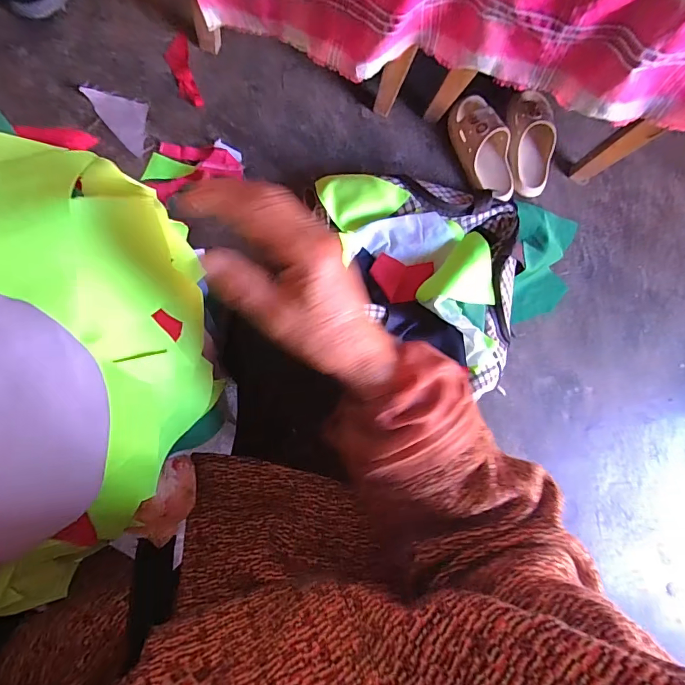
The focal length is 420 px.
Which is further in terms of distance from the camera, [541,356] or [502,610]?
[541,356]

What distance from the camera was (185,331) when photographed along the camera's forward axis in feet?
1.01

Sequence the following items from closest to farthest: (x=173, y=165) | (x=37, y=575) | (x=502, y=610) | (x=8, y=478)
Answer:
(x=502, y=610), (x=8, y=478), (x=37, y=575), (x=173, y=165)

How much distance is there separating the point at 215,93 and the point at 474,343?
67.7 cm

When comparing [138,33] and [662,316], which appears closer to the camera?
[138,33]

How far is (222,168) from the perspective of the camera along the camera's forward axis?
0.77 meters

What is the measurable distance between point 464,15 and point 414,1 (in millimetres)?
75

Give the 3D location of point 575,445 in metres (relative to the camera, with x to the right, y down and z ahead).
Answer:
(0.481, 0.214, 0.869)

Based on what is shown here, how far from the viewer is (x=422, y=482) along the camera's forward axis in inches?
11.12

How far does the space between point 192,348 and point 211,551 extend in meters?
0.17

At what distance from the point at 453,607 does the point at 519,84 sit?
0.64 metres

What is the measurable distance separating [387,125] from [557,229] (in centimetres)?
41.6

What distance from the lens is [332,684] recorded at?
7.72 inches

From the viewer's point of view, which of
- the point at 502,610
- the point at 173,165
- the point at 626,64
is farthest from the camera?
the point at 173,165

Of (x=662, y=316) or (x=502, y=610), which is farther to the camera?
(x=662, y=316)

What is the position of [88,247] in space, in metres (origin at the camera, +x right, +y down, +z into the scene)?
(-0.154, -0.057, 0.254)

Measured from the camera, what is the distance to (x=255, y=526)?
1.169ft

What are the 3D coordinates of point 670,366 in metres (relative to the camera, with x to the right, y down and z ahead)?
(0.704, 0.051, 0.902)

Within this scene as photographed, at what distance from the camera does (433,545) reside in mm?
295

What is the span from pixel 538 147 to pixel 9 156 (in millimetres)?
896

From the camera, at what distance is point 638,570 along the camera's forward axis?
0.85m

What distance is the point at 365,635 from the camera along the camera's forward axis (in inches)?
8.35

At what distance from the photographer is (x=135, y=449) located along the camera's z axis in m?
0.28
